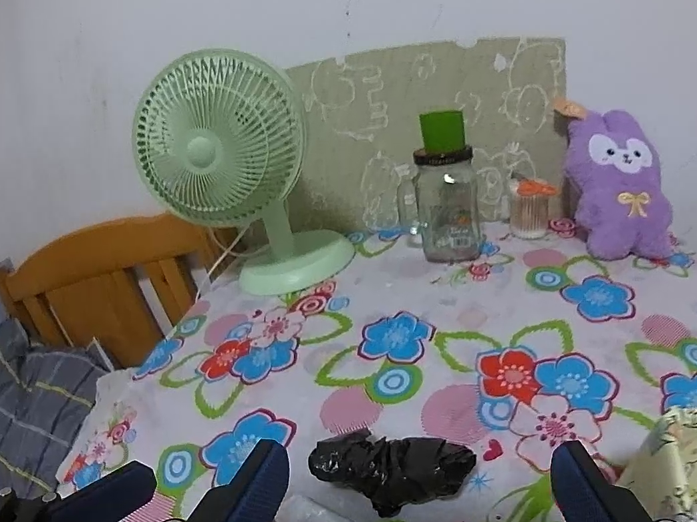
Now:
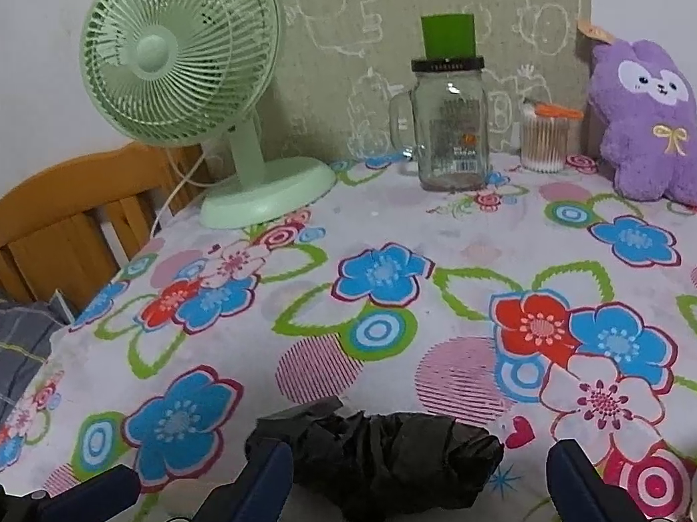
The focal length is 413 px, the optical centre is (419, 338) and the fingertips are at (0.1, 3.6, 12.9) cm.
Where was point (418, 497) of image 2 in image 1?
[419, 490]
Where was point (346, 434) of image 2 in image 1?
[374, 451]
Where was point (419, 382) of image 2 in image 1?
[423, 418]
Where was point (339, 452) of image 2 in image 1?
[370, 462]
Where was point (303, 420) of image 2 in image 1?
[346, 442]
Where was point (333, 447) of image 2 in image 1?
[366, 459]
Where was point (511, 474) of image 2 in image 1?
[486, 477]
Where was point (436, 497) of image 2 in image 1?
[429, 489]
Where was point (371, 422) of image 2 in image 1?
[391, 444]
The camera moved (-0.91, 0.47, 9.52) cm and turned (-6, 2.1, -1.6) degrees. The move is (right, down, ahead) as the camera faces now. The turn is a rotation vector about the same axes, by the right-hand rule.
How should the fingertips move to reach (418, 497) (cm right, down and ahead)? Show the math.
Match in image 1: (419, 490)
Lens distortion: small
Corrected for the turn = (419, 490) rotated by (6, -2.1, 1.6) degrees = (401, 442)
Parallax in y = 442 - 497 = -55 px
Pixels from centre = 442 - 338 = 104 px
Depth = (focal length * move down - pixels from centre * move ahead) / parallax = (413 * 0.47 - 104 * 9.52) / (-55) = (194.11 - 990.08) / (-55) = -795.97 / (-55) = 14.5 cm
Right of the camera ~ 0.0 cm
Down from the camera ~ 5.9 cm
From the fingertips = (right, down, depth) - fingertips = (0.0, 5.9, 14.5) - (0.1, 3.6, 12.9) = (-0.1, 2.3, 1.6) cm
Is that point where the fingertips would close? no
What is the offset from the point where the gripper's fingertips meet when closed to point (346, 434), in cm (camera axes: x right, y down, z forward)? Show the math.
Match in image 1: (374, 451)
Lens distortion: small
Corrected for the turn = (374, 451) rotated by (6, -2.1, 1.6) degrees = (357, 405)
Parallax in y = 405 - 434 = -29 px
Pixels from centre = 405 - 338 = 67 px
Depth = (focal length * move down - pixels from centre * move ahead) / parallax = (413 * 0.47 - 67 * 9.52) / (-29) = (194.11 - 637.84) / (-29) = -443.73 / (-29) = 15.3 cm
Right of the camera ~ -2.8 cm
Down from the camera ~ 3.7 cm
From the fingertips = (right, down, depth) - fingertips = (-2.8, 3.7, 15.3) - (0.1, 3.6, 12.9) = (-2.9, 0.1, 2.4) cm
Is that point where the fingertips would close? no
